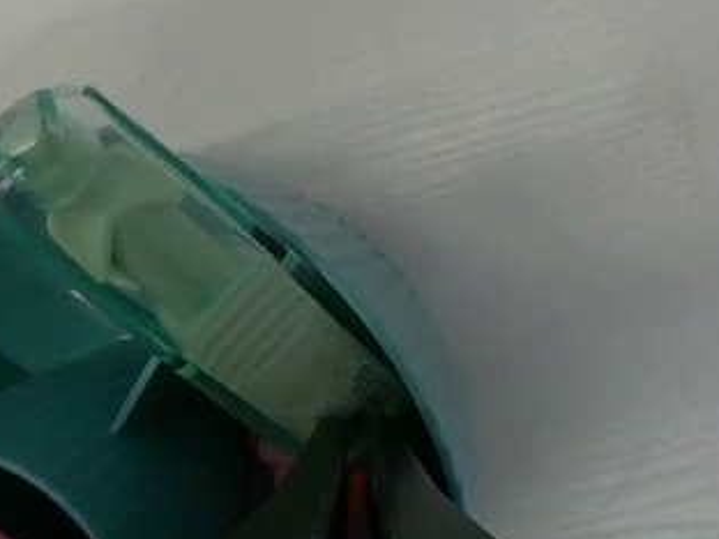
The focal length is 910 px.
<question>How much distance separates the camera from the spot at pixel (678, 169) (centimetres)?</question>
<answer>22.0</answer>
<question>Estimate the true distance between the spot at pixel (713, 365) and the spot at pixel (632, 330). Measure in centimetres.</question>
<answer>2.1</answer>
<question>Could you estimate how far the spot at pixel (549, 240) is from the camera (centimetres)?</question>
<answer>22.6</answer>
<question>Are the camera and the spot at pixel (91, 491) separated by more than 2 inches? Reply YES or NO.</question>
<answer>YES</answer>
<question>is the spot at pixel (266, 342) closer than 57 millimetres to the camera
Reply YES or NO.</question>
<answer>NO</answer>
